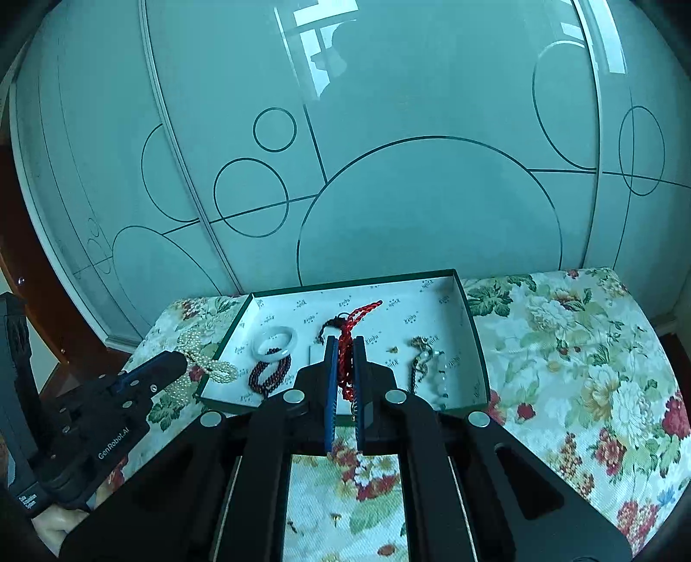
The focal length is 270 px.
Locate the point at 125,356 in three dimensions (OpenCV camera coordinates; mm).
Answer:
(-1256, 440, 1086)

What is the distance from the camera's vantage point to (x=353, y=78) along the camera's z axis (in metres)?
0.283

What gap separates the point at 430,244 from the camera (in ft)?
1.348

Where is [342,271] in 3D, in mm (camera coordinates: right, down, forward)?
(-6, -13, 476)

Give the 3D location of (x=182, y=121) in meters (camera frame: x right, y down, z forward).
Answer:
(-0.290, -0.278, 0.344)

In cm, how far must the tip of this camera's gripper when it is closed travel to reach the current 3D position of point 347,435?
16.3

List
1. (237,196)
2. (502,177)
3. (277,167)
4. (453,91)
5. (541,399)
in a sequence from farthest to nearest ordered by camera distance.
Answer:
(237,196)
(277,167)
(502,177)
(453,91)
(541,399)

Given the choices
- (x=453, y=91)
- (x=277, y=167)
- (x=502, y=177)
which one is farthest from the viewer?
(x=277, y=167)

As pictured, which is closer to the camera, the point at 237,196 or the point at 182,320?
the point at 237,196

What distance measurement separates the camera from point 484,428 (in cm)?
6.1

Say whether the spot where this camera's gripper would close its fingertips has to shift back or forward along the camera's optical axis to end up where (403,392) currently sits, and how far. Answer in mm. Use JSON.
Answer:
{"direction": "back", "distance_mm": 49}

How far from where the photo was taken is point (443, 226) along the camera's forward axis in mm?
390

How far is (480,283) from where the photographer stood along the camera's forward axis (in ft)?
1.215

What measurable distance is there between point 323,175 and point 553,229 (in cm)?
39.2

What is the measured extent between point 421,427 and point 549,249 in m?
0.461

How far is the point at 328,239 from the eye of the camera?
443 mm

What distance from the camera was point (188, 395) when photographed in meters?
0.315

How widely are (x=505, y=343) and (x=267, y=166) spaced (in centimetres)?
42.0

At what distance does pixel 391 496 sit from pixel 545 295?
333 millimetres

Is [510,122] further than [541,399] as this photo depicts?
Yes

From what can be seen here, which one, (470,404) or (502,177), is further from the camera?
(502,177)

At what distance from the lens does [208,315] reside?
1.560 feet

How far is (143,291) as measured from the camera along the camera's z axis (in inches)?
26.21

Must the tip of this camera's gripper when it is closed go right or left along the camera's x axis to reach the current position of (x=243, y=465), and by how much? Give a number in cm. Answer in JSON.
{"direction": "left", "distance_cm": 2.6}

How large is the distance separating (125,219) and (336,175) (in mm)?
570

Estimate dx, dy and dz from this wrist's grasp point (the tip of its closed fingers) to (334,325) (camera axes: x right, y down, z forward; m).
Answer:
(-0.016, 0.028, 0.239)

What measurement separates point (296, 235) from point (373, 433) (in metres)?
0.411
